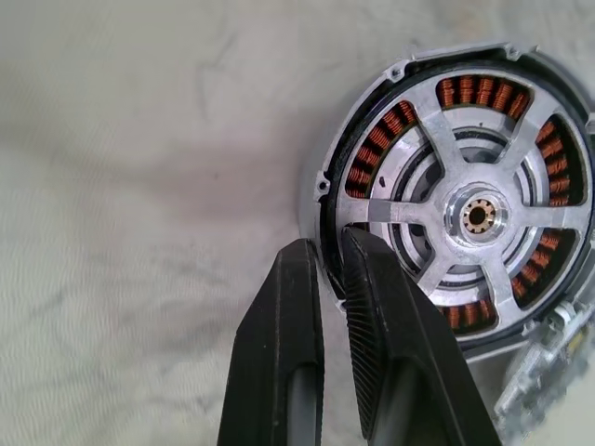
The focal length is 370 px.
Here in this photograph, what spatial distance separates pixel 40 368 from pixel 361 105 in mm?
129

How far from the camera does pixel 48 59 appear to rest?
0.377 ft

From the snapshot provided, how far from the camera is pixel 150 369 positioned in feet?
0.416

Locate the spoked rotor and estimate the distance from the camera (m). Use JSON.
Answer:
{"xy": [476, 216], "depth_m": 0.106}

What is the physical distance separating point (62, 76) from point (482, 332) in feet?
0.511

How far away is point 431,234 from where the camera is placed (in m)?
0.105

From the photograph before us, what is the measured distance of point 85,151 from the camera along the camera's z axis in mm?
119

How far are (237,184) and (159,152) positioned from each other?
0.029 meters

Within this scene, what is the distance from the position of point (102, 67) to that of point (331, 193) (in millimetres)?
88

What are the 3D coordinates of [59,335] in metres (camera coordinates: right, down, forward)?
(-0.076, 0.038, 0.118)

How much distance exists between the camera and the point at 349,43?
0.482 ft

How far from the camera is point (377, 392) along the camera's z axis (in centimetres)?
6.2

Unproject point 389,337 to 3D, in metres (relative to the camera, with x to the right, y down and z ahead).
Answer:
(0.016, 0.019, 0.060)

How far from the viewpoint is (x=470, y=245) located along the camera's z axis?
106 mm

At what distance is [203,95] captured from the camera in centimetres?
13.0
